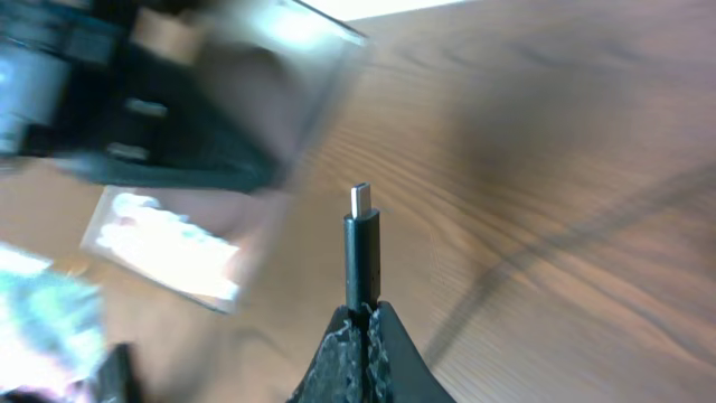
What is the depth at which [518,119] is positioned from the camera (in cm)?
35.4

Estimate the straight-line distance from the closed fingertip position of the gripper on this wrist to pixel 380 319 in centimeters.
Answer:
1.6

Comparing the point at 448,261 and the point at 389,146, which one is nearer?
the point at 448,261

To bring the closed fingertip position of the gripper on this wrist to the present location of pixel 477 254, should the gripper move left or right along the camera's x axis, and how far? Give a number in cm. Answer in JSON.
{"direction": "right", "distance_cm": 10.4}

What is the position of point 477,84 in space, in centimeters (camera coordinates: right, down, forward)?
(14.0, -13.2, 41.5)

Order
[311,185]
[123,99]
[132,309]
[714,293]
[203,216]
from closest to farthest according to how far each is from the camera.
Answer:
[123,99] < [203,216] < [714,293] < [311,185] < [132,309]

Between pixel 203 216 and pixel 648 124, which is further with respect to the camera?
pixel 648 124

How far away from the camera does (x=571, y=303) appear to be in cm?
24.7

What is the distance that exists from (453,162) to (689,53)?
20.2 centimetres

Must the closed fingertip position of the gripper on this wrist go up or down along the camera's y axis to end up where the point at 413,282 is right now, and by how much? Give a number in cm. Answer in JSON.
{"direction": "down", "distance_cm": 4.1}

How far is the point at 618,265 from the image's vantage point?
242mm

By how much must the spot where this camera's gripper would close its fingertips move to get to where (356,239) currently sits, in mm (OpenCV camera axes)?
(1, -26, -8)

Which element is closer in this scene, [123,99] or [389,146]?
[123,99]

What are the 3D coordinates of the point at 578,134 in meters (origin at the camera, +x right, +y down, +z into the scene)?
(0.191, -0.055, 0.307)

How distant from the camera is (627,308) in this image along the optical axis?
0.745 ft

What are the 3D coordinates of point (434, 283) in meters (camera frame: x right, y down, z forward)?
(0.070, 0.074, 0.319)

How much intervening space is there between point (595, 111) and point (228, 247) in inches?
12.34

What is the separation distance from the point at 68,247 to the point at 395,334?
1.02m

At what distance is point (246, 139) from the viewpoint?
176 millimetres

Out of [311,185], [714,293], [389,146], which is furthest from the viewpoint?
[311,185]

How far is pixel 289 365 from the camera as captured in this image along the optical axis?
37.3 cm

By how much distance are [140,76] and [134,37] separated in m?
0.02

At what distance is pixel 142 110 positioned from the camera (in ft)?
0.54

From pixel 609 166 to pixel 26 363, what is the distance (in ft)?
3.93

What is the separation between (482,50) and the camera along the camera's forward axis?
43.7 cm

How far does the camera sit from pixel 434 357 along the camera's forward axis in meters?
0.29

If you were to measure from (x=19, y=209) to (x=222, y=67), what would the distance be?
0.88 m
